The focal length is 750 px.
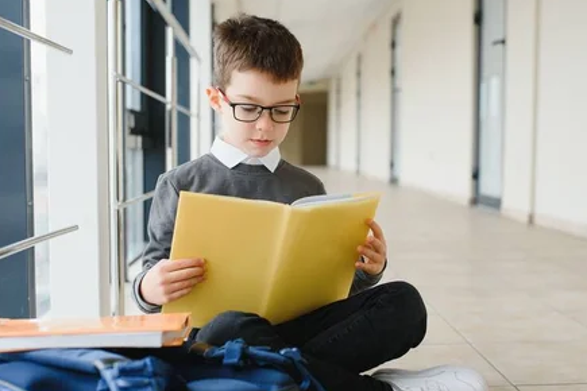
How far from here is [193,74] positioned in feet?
10.4

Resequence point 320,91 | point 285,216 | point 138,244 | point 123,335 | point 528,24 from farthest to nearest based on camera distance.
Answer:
point 320,91
point 528,24
point 138,244
point 285,216
point 123,335

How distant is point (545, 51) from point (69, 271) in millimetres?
3489

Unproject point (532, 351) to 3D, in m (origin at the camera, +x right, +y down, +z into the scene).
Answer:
(0.48, 0.31, 1.48)

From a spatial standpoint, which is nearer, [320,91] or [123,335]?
[123,335]

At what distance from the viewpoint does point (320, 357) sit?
105 cm

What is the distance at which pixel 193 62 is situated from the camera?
10.4ft

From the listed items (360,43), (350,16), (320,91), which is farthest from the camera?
(320,91)

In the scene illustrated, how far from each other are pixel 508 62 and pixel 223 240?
4.04 meters

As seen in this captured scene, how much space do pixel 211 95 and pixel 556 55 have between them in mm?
3180

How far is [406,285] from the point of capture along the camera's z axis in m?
1.10

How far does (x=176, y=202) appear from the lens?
1088 mm

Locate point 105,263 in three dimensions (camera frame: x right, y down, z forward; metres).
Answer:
(-0.28, 0.10, 1.13)

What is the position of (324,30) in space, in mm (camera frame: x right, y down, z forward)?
(405, -2149, 9777)

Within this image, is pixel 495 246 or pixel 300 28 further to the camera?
pixel 300 28

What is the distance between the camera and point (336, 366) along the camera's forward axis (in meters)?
1.01

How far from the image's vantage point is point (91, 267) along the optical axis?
110 centimetres

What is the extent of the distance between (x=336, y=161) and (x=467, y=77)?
394 inches

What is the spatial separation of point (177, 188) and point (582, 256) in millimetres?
2182

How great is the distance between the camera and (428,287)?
2.21 m

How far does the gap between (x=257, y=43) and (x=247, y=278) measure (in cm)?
34

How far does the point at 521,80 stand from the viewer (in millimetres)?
4386

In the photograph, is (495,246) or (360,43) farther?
(360,43)
